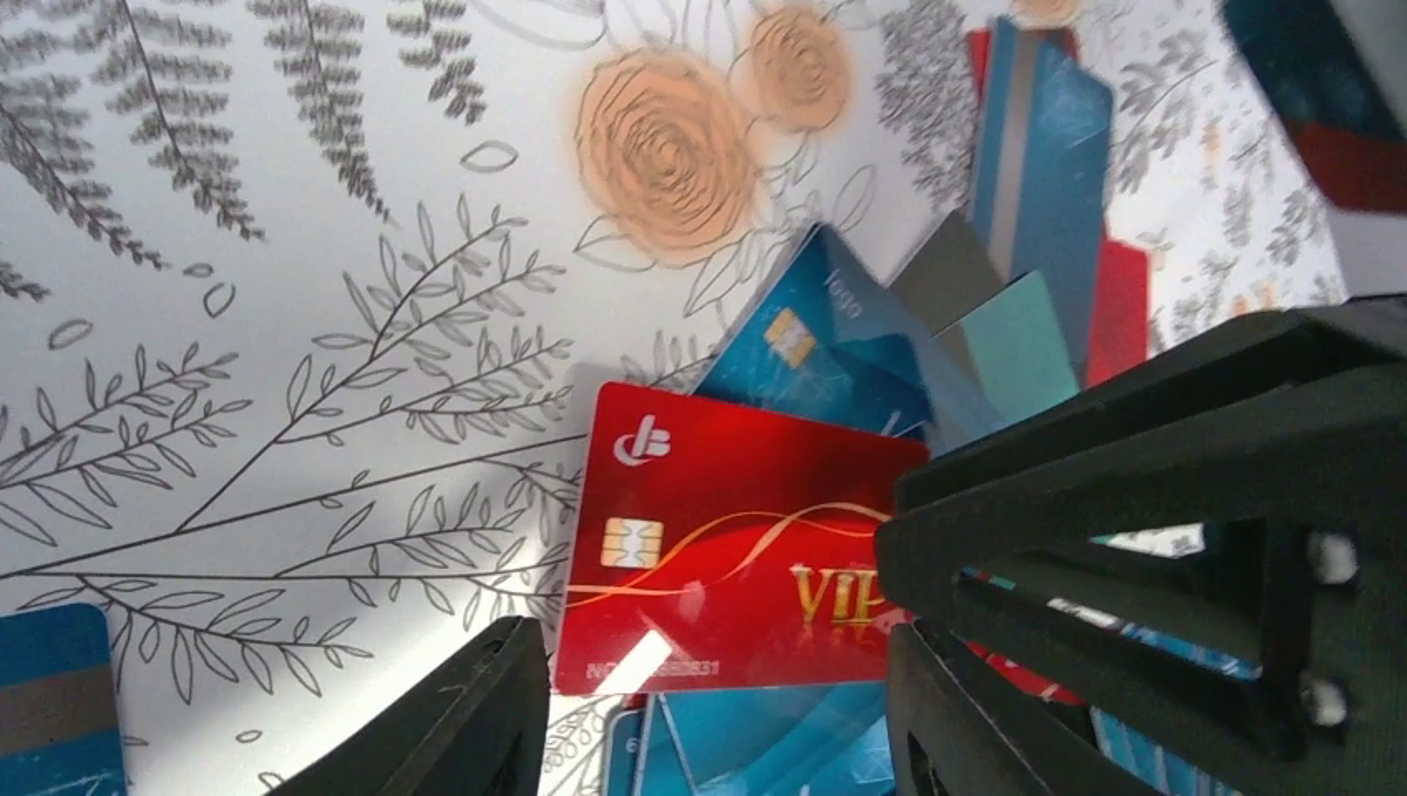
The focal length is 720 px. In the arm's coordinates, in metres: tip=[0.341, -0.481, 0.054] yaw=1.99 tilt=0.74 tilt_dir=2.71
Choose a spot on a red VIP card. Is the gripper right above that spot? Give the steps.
Red VIP card: pixel (725, 597)
Spot straight below the gripper: (606, 600)
Offset right in the image ~ 0.025 m
Offset up in the image ~ -0.003 m
Image right, in the arm's axes = (cos(yaw), sin(yaw)) = (cos(1.99), sin(1.99)) = (-0.407, 0.913)
Image up, in the arm's axes = (-sin(yaw), cos(yaw)) = (-0.913, -0.407)
Move = offset right * image right + offset up * image up = 0.025 * (-0.407, 0.913) + (-0.003) * (-0.913, -0.407) = (-0.007, 0.024) m
Goal = tip + move = (0.341, -0.481) + (-0.007, 0.024) = (0.334, -0.457) m
Distance to move = sqrt((-0.007)**2 + 0.024**2) = 0.025 m
Lined up (within 0.02 m)? 0.025 >= 0.02, so no
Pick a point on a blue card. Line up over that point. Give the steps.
Blue card: pixel (60, 738)
Spot straight below the gripper: (606, 600)
Offset right in the image ~ -0.073 m
Offset up in the image ~ -0.008 m
Image right, in the arm's axes = (cos(yaw), sin(yaw)) = (cos(1.99), sin(1.99)) = (-0.407, 0.913)
Image up, in the arm's axes = (-sin(yaw), cos(yaw)) = (-0.913, -0.407)
Move = offset right * image right + offset up * image up = -0.073 * (-0.407, 0.913) + (-0.008) * (-0.913, -0.407) = (0.037, -0.063) m
Goal = tip + move = (0.341, -0.481) + (0.037, -0.063) = (0.378, -0.544) m
Distance to move = sqrt(0.037**2 + (-0.063)**2) = 0.073 m
Already lined up (within 0.02 m)? 0.073 >= 0.02, so no
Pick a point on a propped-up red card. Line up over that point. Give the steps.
Propped-up red card: pixel (1120, 282)
Spot straight below the gripper: (606, 600)
Offset right in the image ~ 0.175 m
Offset up in the image ~ 0.071 m
Image right, in the arm's axes = (cos(yaw), sin(yaw)) = (cos(1.99), sin(1.99)) = (-0.407, 0.913)
Image up, in the arm's axes = (-sin(yaw), cos(yaw)) = (-0.913, -0.407)
Move = offset right * image right + offset up * image up = 0.175 * (-0.407, 0.913) + 0.071 * (-0.913, -0.407) = (-0.136, 0.131) m
Goal = tip + move = (0.341, -0.481) + (-0.136, 0.131) = (0.205, -0.350) m
Distance to move = sqrt((-0.136)**2 + 0.131**2) = 0.189 m
Already lined up (within 0.02 m)? 0.189 >= 0.02, so no
